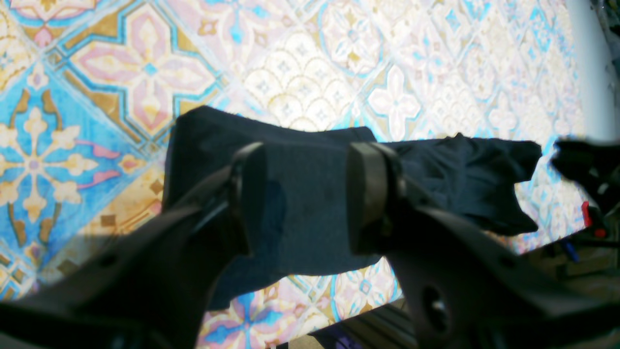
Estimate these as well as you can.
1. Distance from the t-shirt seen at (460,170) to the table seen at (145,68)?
~0.337 m
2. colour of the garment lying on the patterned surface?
dark, nearly black
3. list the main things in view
dark garment, patterned tile-print surface, black gripper fingers
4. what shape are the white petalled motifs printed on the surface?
They're flower shapes with rounded petals.
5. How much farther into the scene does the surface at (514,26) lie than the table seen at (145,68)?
About 0.285 m.
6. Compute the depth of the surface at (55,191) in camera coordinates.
Maybe 0.158 m.
